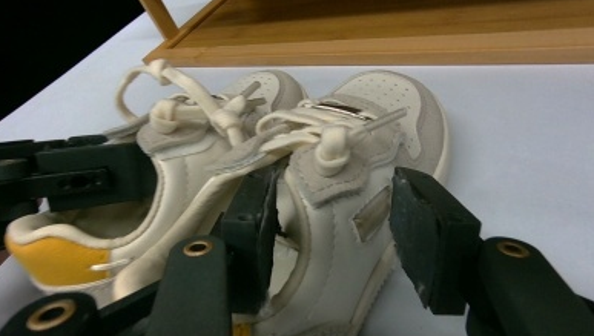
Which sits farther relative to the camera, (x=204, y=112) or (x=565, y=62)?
(x=565, y=62)

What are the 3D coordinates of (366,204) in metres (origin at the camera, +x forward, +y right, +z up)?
(0.094, 0.020, -0.010)

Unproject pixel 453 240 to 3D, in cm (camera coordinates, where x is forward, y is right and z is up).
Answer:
(6.7, 3.2, -1.5)

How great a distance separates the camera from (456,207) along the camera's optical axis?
0.072 m

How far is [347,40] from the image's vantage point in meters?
0.250

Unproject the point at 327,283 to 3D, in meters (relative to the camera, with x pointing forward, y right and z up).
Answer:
(0.085, 0.008, -0.029)

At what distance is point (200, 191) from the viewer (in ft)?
0.329

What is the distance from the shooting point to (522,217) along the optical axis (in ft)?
0.434

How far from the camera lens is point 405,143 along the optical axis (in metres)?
0.125

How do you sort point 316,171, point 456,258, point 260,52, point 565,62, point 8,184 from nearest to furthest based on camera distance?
point 456,258 → point 316,171 → point 8,184 → point 565,62 → point 260,52

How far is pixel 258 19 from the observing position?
1.119 ft

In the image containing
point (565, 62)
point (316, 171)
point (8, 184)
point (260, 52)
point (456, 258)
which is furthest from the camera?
point (260, 52)

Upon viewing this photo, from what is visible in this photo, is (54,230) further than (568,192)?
No

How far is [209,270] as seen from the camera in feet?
0.198

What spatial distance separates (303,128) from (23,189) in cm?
9.9

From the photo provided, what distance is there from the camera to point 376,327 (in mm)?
123

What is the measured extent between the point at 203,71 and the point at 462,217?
0.950 feet

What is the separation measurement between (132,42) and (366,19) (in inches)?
12.35

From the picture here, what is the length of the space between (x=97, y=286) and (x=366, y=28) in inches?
9.72

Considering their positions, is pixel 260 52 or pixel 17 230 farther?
pixel 260 52

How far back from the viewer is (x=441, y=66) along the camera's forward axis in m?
0.210

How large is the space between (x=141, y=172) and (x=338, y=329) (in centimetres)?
8.9

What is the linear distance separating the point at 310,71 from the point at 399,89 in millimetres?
114
